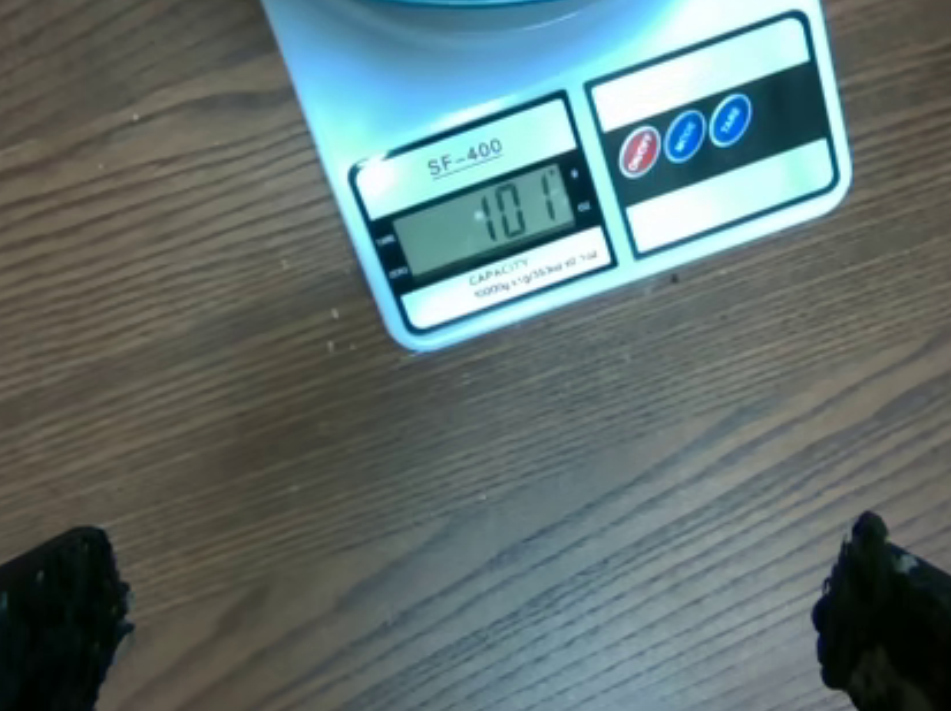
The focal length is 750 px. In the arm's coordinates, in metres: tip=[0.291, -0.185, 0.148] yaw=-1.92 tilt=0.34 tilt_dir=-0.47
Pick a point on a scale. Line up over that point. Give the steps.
Scale: at (574, 141)
Where the gripper would land: (465, 352)
Gap right in the picture: about 0.031 m
Gap up in the picture: about 0.068 m
Picture right, in the arm's axes = (cos(yaw), sin(yaw)) = (cos(-1.92), sin(-1.92)) = (-0.342, -0.940)
Picture up, in the arm's axes = (-sin(yaw), cos(yaw)) = (0.940, -0.342)
Move = gap right * picture right + gap up * picture up = 0.031 * (-0.342, -0.940) + 0.068 * (0.940, -0.342) = (0.053, -0.052) m
Target = tip + move = (0.291, -0.185) + (0.053, -0.052) = (0.344, -0.237) m
Length of the move = sqrt(0.053^2 + (-0.052)^2) = 0.074 m
Lined up already (within 0.02 m)? 0.074 >= 0.02, so no
